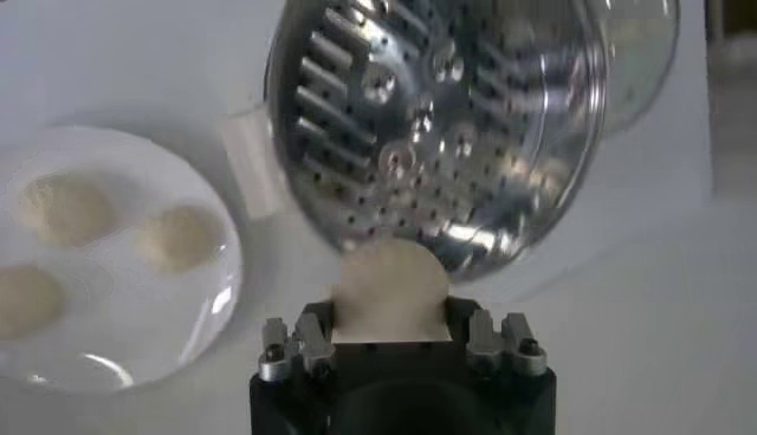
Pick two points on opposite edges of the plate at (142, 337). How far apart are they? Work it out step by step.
True size ~ 31.4 cm
Edge pixels: (121, 132), (121, 390)
Size in the image = 390 - 132 = 258 px
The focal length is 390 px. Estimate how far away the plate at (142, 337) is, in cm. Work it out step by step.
Distance = focal length * true size / size in the image = 390 * 31.4 / 258 = 47.5 cm
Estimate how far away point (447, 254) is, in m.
0.373
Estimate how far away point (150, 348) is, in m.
0.490
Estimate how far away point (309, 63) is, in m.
0.342
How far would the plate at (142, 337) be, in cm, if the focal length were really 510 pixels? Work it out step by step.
Distance = focal length * true size / size in the image = 510 * 31.4 / 258 = 62.1 cm
